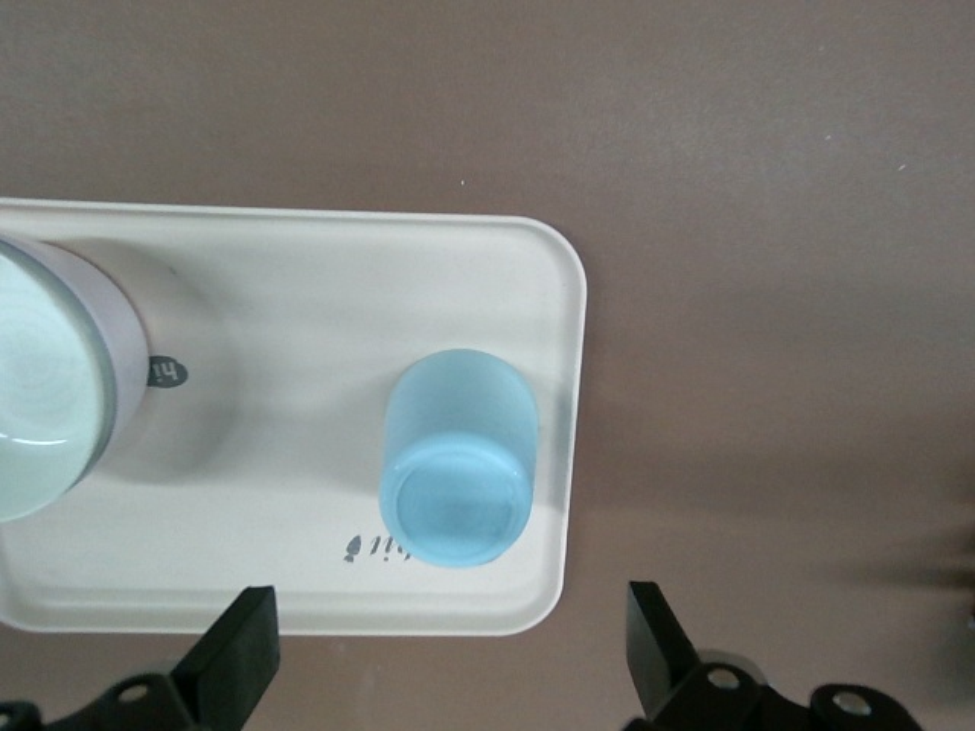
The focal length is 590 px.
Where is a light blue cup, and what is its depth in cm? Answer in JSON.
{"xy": [462, 414], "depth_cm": 22.6}
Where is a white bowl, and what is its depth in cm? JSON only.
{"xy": [72, 338], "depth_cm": 21.7}
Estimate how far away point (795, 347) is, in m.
0.291
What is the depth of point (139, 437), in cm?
29.0
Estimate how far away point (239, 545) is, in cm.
30.9
